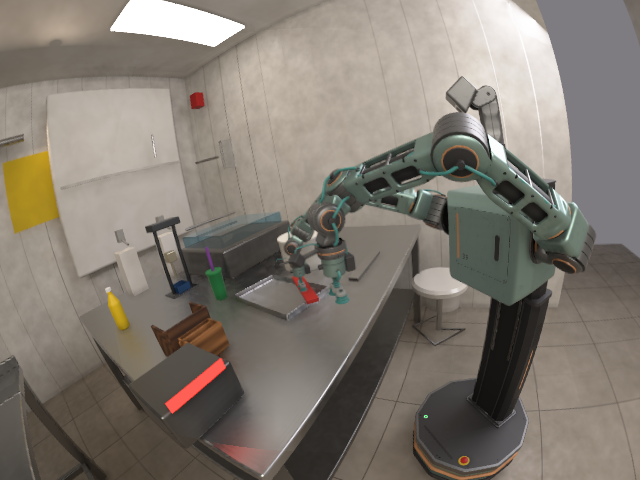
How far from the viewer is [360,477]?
37.45 inches

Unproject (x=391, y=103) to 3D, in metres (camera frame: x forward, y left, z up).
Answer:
(1.932, -0.575, 1.098)

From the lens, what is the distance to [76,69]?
1482 millimetres

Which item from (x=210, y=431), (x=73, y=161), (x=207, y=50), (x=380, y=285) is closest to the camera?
(x=210, y=431)

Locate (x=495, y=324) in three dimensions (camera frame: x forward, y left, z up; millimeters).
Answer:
(831, -659, -317)

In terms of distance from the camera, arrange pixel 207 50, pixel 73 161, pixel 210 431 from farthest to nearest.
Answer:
pixel 207 50 → pixel 73 161 → pixel 210 431

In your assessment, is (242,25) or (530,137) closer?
(530,137)

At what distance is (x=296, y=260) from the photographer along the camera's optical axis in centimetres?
54.0

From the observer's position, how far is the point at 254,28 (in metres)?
2.107

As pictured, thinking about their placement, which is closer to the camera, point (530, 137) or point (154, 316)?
point (154, 316)

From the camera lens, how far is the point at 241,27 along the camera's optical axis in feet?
6.472

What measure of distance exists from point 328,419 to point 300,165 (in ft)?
6.989

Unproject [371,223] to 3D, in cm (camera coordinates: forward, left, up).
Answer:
(236.5, -45.7, 14.6)

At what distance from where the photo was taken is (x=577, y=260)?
36.5cm

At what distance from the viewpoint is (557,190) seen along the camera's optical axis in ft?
4.905

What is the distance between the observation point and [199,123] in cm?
297.2

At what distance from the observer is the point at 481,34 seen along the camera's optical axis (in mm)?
1377

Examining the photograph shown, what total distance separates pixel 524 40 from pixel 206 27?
2695mm

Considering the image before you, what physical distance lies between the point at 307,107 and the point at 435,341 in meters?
2.278

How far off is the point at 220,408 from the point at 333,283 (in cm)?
43.4

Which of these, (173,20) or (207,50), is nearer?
(173,20)

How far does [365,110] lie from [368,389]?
202.1cm

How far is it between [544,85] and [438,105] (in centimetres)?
91.5
